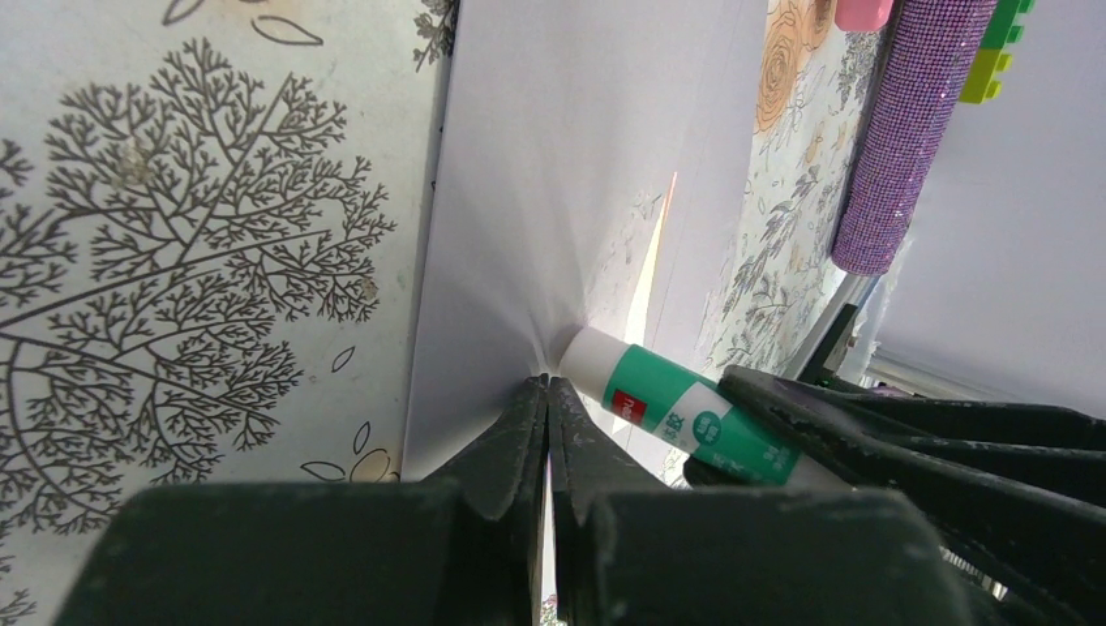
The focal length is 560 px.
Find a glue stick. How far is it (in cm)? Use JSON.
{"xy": [643, 387], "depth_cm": 14.1}
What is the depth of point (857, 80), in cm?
29.3
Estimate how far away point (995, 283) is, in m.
0.611
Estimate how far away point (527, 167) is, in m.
0.122
